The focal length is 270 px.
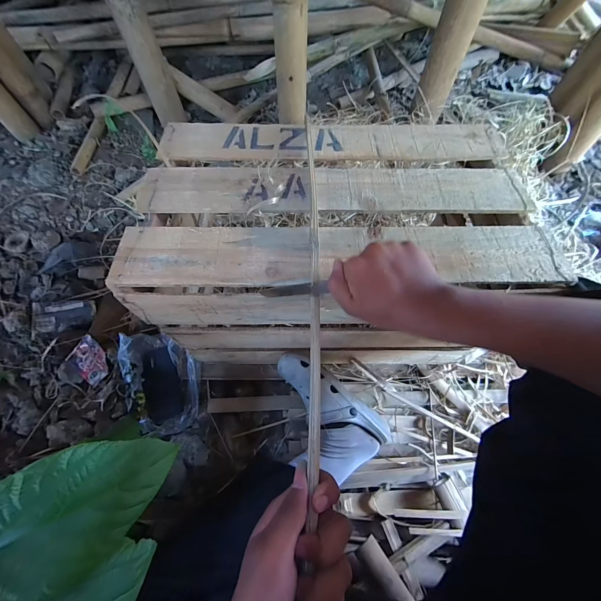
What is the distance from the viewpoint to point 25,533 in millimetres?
252

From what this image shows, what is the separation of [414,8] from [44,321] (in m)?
1.348

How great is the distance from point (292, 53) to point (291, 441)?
965 mm

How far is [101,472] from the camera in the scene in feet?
0.968

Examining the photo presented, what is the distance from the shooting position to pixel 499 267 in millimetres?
354

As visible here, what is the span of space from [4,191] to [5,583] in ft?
3.474

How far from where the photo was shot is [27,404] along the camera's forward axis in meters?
0.632

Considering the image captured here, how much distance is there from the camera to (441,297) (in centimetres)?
25.8

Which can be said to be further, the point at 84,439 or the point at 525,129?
the point at 525,129

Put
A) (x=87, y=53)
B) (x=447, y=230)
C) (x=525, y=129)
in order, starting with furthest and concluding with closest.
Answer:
(x=87, y=53)
(x=525, y=129)
(x=447, y=230)

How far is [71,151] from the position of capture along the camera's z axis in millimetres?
913

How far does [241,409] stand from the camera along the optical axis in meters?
0.644

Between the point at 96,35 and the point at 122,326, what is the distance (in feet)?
3.270

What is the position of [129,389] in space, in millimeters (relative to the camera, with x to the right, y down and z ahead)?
(-375, 194, 604)

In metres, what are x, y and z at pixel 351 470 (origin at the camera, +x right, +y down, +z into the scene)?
(0.099, 0.325, 0.527)

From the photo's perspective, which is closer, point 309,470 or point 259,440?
point 309,470

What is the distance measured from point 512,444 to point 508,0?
157.7 cm

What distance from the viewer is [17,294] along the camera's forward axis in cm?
73.4

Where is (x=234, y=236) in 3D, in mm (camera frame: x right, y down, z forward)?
(-90, -88, 378)

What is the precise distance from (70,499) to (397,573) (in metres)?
0.527

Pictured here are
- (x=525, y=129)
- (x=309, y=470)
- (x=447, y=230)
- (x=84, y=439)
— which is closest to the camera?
(x=309, y=470)

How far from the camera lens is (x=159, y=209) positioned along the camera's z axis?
397mm

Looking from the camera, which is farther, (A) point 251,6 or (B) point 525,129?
(A) point 251,6
